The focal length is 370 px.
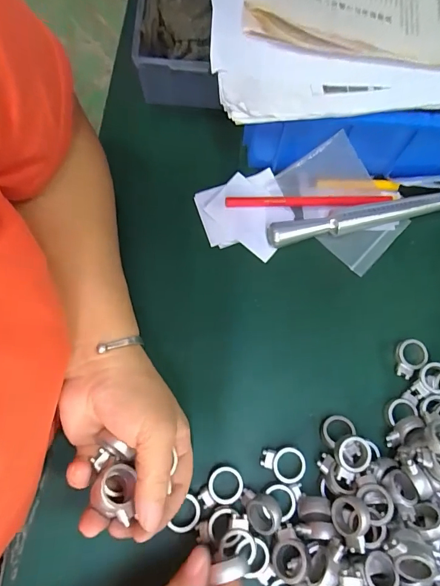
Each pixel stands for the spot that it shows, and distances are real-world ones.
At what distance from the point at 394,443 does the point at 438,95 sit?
0.882 ft

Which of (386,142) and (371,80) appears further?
(386,142)

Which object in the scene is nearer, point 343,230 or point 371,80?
point 371,80

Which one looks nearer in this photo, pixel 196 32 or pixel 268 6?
pixel 268 6

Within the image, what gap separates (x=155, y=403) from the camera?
22.7 cm

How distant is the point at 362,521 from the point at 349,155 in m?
0.293

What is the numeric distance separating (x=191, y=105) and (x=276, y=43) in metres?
0.115

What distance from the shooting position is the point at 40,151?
21.5 centimetres

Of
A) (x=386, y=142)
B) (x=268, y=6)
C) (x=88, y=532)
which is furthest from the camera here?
(x=386, y=142)

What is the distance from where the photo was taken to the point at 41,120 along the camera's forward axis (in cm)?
21.4

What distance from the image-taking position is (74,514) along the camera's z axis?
0.894 feet

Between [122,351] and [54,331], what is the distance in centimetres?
5.1

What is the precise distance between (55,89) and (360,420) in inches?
12.45

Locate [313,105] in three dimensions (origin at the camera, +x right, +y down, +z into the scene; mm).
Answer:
(69, -137, 278)

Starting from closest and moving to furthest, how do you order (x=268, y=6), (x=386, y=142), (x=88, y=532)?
(x=88, y=532), (x=268, y=6), (x=386, y=142)

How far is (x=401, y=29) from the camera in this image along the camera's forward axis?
288mm

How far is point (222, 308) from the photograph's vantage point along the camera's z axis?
33.2 cm

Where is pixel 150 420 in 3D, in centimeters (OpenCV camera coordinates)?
(-4.0, 7.6, 22.0)

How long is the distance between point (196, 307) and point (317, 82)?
200 mm

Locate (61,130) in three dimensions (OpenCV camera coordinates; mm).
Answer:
(-97, -100, 245)

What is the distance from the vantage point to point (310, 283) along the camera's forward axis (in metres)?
0.337

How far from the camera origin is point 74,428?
24.6 cm

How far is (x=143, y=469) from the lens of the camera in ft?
0.712
